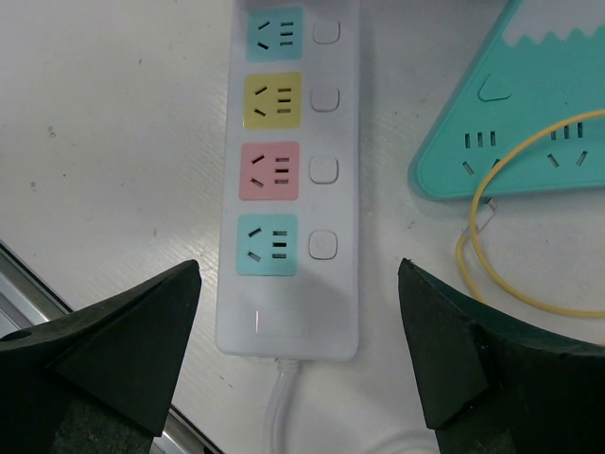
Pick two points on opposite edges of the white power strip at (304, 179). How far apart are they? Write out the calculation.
Actual size ≈ 7.5 cm
Opposite edges: (225, 179), (358, 180)
Apparent size = √((358 − 225)² + (180 − 179)²) = 133 px
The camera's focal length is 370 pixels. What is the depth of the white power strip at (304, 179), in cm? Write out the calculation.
Distance from the camera = focal length × actual size ÷ apparent size = 370 × 7.5 ÷ 133 = 20.9 cm
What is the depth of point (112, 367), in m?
0.09
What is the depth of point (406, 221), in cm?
22.6
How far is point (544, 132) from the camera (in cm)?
17.6
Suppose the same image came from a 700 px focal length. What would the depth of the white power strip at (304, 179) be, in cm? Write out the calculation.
Distance from the camera = focal length × actual size ÷ apparent size = 700 × 7.5 ÷ 133 = 39.5 cm
